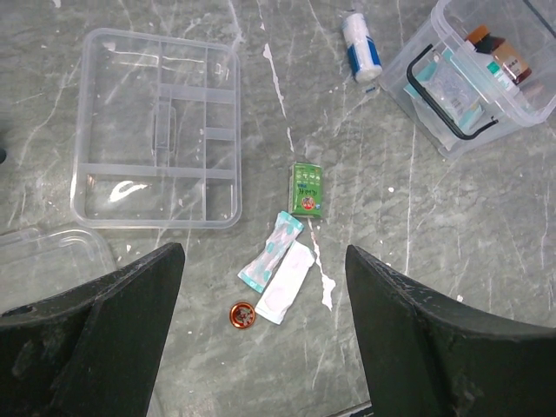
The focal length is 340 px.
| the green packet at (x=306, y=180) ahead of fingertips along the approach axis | 18 centimeters. |
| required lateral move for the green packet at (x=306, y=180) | Right. |
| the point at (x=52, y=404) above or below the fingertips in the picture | Below. |
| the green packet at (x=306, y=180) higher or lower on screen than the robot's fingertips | Higher. |
